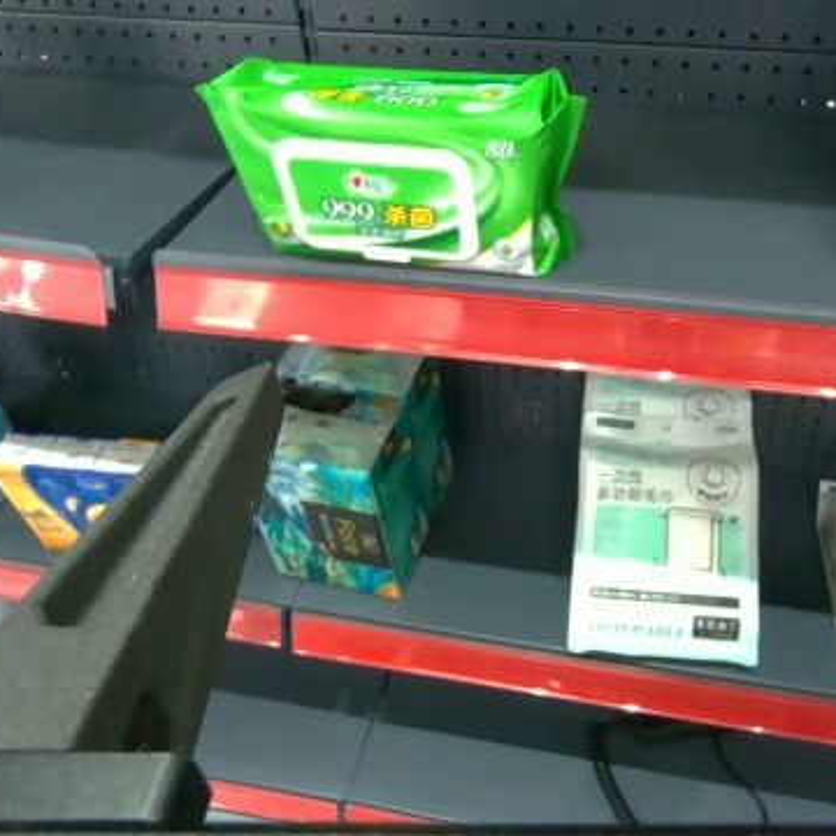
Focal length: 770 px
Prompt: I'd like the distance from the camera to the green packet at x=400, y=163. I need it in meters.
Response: 0.392 m

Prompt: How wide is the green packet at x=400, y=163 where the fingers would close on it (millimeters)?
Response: 103 mm

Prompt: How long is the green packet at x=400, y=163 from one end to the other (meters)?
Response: 0.177 m

